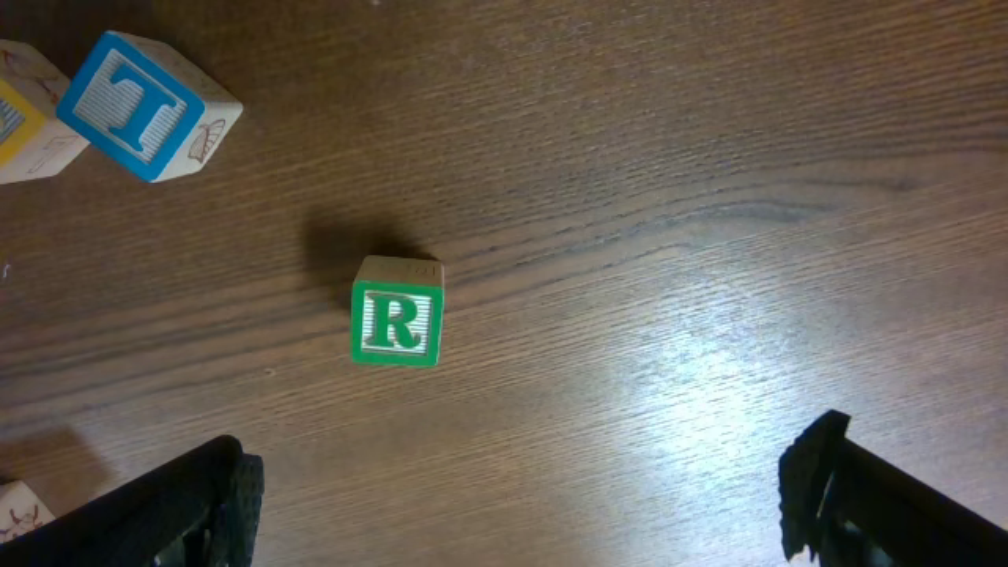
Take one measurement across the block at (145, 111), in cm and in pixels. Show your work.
Actual size ≈ 3.8 cm
Opposite edges: (113, 158), (184, 58)
Size in pixels = √((184 − 113)² + (158 − 58)²) = 123 px
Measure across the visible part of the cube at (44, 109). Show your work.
Actual size ≈ 3.6 cm
Opposite edges: (44, 59), (44, 177)
Size in pixels = 177 − 59 = 118 px
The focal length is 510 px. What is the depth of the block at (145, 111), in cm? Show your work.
Depth = focal length × actual size ÷ size in pixels = 510 × 3.8 ÷ 123 = 15.8 cm
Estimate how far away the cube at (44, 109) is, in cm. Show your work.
Depth = focal length × actual size ÷ size in pixels = 510 × 3.6 ÷ 118 = 15.6 cm
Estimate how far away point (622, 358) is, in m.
0.22
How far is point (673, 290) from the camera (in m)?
0.22
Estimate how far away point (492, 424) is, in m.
0.23
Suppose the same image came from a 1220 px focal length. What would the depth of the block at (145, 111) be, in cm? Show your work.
Depth = focal length × actual size ÷ size in pixels = 1220 × 3.8 ÷ 123 = 37.7 cm
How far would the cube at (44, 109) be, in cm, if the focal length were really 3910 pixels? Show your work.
Depth = focal length × actual size ÷ size in pixels = 3910 × 3.6 ÷ 118 = 119.3 cm
